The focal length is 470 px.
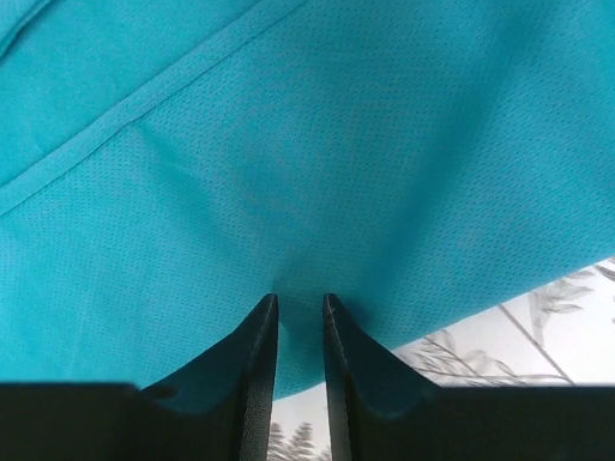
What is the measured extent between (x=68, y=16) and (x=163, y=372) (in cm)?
11.8

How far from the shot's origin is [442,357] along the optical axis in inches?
6.01

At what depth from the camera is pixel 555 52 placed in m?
0.12

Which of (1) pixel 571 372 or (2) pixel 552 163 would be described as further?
(1) pixel 571 372

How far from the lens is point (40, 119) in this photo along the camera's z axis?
14.6 centimetres

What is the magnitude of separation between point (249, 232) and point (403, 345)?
0.06m

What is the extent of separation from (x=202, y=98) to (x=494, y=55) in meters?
0.08

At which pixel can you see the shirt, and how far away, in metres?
(279, 131), 0.134 metres

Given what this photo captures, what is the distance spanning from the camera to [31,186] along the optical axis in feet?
0.50

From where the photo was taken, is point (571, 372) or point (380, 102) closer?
point (380, 102)

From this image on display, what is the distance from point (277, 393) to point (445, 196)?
0.09 metres

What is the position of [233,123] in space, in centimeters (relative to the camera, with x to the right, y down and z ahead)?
(-2.1, -3.0, 13.5)

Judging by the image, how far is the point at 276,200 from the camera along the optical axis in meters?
0.14

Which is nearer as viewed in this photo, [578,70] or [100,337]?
[578,70]

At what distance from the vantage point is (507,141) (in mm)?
123

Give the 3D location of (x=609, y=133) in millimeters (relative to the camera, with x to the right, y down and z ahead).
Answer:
(76, -24, 118)

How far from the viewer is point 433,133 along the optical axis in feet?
0.42

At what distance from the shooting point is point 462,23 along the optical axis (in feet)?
0.38
